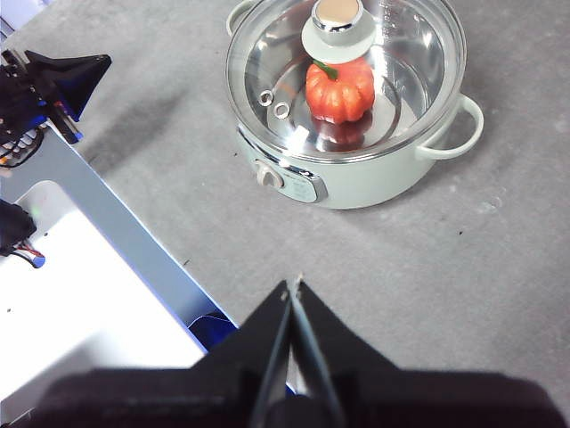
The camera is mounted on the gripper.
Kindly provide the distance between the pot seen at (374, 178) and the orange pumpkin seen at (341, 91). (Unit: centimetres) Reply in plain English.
Close to 10.0 centimetres.
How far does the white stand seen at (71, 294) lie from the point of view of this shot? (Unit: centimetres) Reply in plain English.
Depth: 53.6 centimetres.
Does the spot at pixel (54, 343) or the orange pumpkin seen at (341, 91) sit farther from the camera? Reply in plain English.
The spot at pixel (54, 343) lies farther out.
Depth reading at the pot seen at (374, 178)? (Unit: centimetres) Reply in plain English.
About 40.0 centimetres.
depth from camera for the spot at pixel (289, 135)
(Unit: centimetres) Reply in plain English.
Its depth is about 49.1 centimetres.
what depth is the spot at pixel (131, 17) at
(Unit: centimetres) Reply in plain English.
About 67.0 centimetres.
